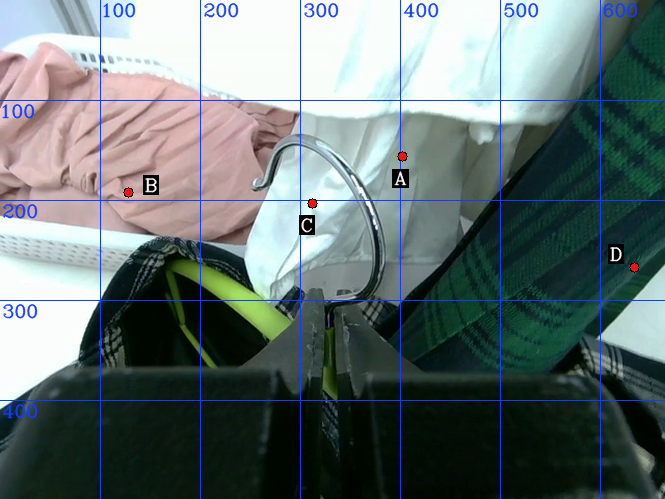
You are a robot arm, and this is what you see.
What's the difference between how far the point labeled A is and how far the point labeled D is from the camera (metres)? It's 0.060 meters deeper.
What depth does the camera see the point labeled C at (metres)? Depth: 0.164 meters.
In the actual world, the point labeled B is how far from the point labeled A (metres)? About 0.285 meters apart.
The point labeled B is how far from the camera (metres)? Close to 0.367 meters.
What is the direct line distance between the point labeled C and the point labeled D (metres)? That's roughly 0.111 meters.
